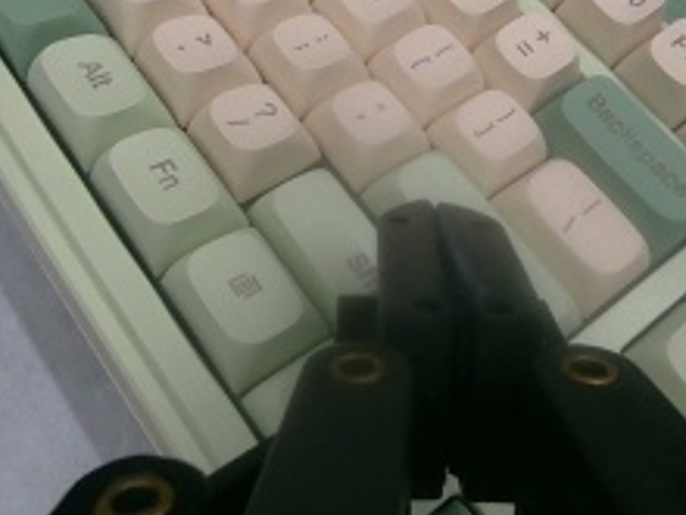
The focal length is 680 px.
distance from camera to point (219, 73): 12 centimeters
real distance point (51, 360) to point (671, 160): 12 centimeters
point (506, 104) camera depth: 13 centimeters
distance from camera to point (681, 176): 12 centimeters
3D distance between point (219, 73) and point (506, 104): 5 centimeters
